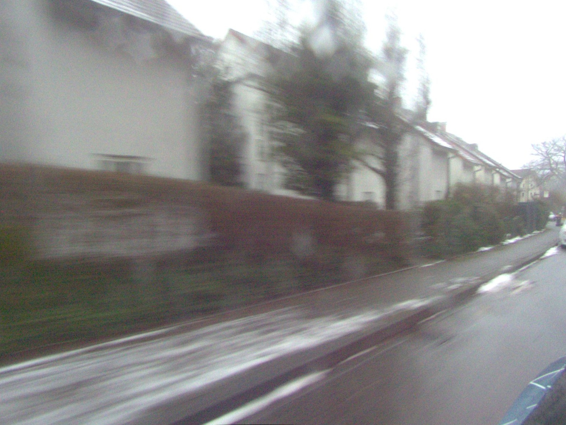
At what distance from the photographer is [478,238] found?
39.8ft

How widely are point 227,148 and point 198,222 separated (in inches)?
493

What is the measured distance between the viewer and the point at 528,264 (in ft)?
32.8

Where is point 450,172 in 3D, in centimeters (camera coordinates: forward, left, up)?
(2321, -1068, 246)

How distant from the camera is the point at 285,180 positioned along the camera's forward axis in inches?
331

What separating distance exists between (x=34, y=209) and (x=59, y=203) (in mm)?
216

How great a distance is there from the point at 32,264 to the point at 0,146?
6.48 m

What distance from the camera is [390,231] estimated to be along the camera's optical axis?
7.71 metres

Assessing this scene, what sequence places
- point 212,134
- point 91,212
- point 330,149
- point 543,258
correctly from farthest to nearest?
point 212,134 → point 543,258 → point 330,149 → point 91,212

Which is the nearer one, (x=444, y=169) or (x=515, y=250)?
(x=515, y=250)

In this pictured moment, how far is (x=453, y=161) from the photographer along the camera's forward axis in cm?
2608

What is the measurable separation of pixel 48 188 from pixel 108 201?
671 millimetres

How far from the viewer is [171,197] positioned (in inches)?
163

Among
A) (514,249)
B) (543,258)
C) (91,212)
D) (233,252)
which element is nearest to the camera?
(91,212)

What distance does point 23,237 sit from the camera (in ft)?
10.3

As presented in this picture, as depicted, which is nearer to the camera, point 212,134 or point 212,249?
point 212,249

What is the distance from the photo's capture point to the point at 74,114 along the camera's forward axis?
6.15m

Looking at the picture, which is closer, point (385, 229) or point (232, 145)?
point (385, 229)

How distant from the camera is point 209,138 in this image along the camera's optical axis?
15041 millimetres

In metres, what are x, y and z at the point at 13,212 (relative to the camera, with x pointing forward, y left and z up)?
(2.95, 2.39, 0.00)

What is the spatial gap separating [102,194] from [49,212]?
1.64ft

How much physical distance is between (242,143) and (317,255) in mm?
10978

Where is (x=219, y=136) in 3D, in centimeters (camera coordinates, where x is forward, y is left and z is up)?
(1493, 277, 313)
